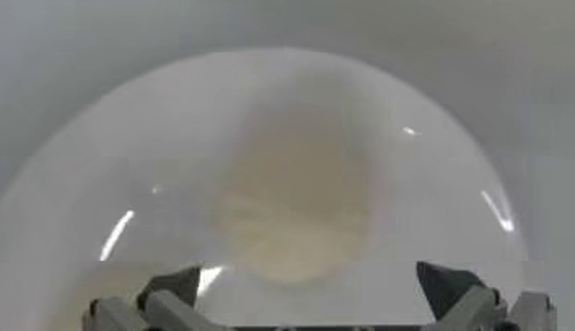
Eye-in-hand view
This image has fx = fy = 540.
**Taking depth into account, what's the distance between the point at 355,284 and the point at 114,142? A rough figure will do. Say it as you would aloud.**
Fifteen centimetres.

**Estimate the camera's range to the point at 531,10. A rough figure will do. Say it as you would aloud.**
Thirty-four centimetres.

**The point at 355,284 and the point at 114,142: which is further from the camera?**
The point at 355,284.

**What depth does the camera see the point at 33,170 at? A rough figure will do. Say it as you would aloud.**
Twenty-five centimetres.

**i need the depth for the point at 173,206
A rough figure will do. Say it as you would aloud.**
Twenty-eight centimetres.

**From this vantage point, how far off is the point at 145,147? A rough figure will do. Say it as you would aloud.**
Twenty-seven centimetres.

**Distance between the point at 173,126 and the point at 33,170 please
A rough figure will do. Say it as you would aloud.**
Seven centimetres.

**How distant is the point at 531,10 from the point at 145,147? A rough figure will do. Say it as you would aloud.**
Twenty-five centimetres.

